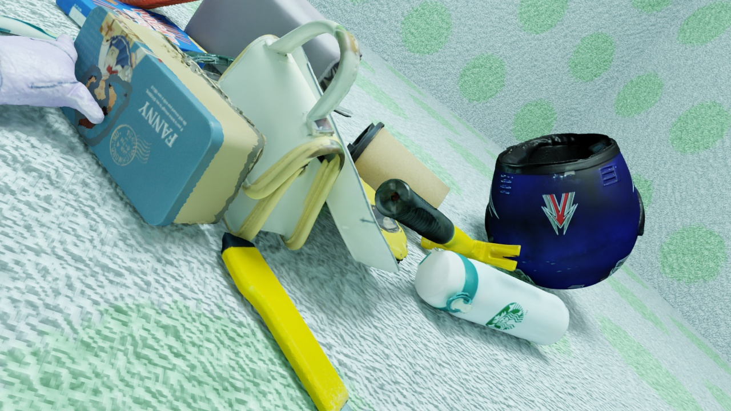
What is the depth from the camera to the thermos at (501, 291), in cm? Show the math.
Edge pixels: (417, 270), (568, 326)
True span across the view ≈ 18.4 cm
Span in pixels = √((568 - 417)² + (326 - 270)²) = 161 px
Focal length ≈ 520 px
Depth = focal length × true span / span in pixels = 520 × 18.4 / 161 = 59.4 cm
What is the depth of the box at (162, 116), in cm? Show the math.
Edge pixels: (77, 36), (228, 205)
True span across the view ≈ 16.5 cm
Span in pixels = √((228 - 77)² + (205 - 36)²) = 227 px
Depth = focal length × true span / span in pixels = 520 × 16.5 / 227 = 37.8 cm
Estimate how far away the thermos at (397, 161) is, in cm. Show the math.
Edge pixels: (361, 133), (438, 207)
True span across the view ≈ 14.0 cm
Span in pixels = √((438 - 361)² + (207 - 133)²) = 107 px
Depth = focal length × true span / span in pixels = 520 × 14.0 / 107 = 68.0 cm
